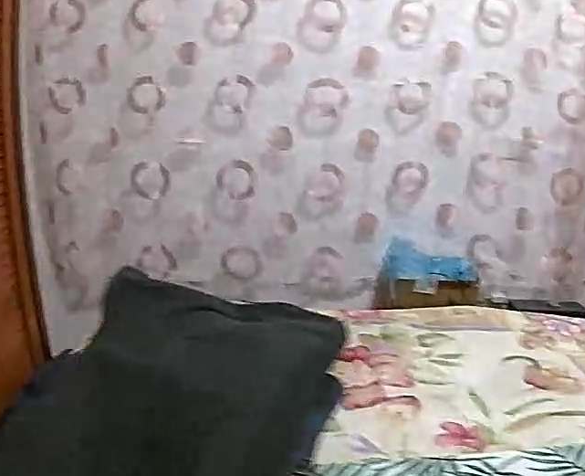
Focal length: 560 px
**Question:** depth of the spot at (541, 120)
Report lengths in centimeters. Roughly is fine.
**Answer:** 200

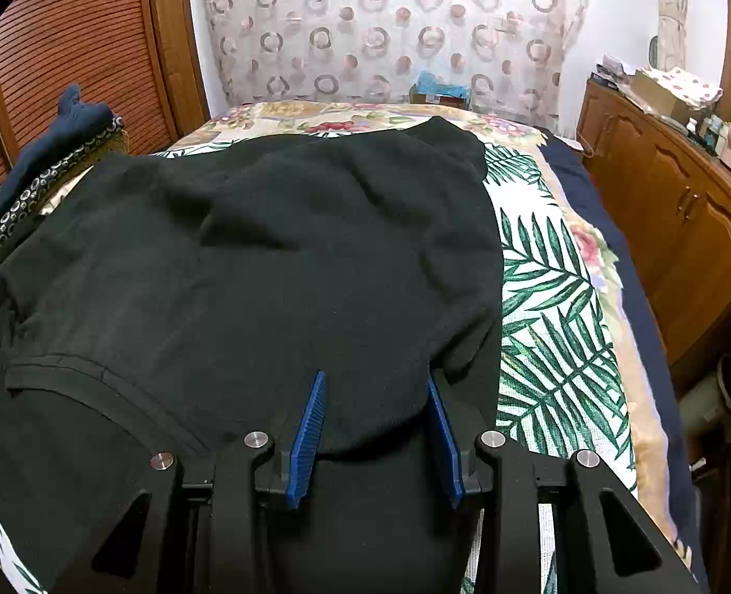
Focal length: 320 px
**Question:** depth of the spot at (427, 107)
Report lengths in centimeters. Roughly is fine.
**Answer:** 121

